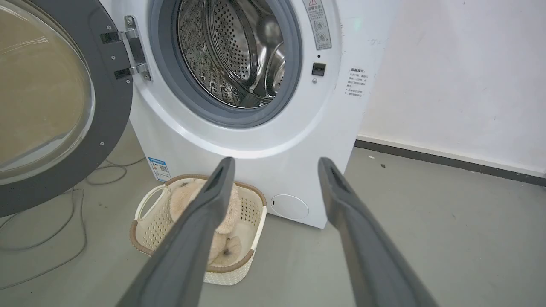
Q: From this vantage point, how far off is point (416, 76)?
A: 0.746 metres.
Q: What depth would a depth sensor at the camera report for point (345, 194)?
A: 0.084 metres.
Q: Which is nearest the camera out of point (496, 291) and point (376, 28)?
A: Point (376, 28).
